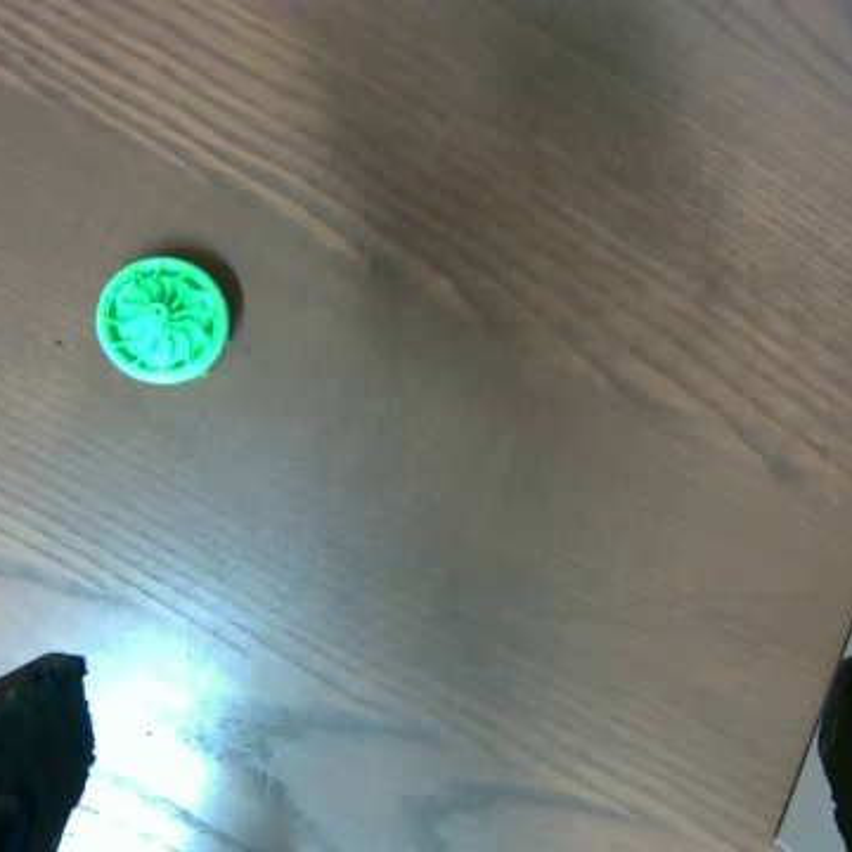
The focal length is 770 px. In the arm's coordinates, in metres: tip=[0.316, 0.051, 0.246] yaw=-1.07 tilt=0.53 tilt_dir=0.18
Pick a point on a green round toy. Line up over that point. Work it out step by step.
Green round toy: at (164, 308)
Spot straight below the gripper: (339, 525)
Error right in the picture ~ -0.074 m
Error up in the picture ~ 0.090 m
Picture right, in the arm's axes = (cos(yaw), sin(yaw)) = (cos(-1.07), sin(-1.07)) = (0.480, -0.877)
Picture up, in the arm's axes = (-sin(yaw), cos(yaw)) = (0.877, 0.480)
Move = error right * picture right + error up * picture up = -0.074 * (0.480, -0.877) + 0.090 * (0.877, 0.480) = (0.043, 0.108) m
Target = tip + move = (0.316, 0.051) + (0.043, 0.108) = (0.359, 0.159) m
Length of the move = sqrt(0.043**2 + 0.108**2) = 0.116 m
Lined up before moving (within 0.02 m)? 0.116 >= 0.02, so no
